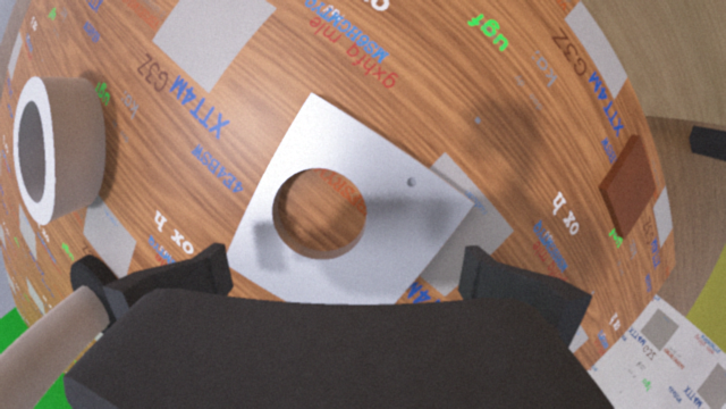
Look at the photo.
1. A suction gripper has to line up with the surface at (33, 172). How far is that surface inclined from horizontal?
approx. 90°
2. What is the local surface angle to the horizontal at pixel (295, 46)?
approx. 0°
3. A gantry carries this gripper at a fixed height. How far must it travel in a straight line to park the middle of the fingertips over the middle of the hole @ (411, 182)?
approx. 4.5 centimeters
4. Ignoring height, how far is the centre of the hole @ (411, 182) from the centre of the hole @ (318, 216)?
approx. 4.8 centimeters
